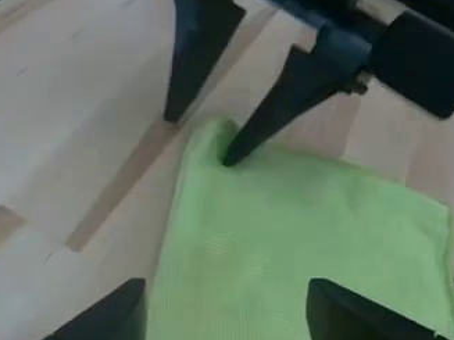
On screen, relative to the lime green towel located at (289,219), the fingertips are lower.
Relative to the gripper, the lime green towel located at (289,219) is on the right.
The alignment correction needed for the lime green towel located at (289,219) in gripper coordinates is 4.5 centimeters right and 3.1 centimeters down.
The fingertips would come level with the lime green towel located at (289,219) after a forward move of 13.3 centimeters.
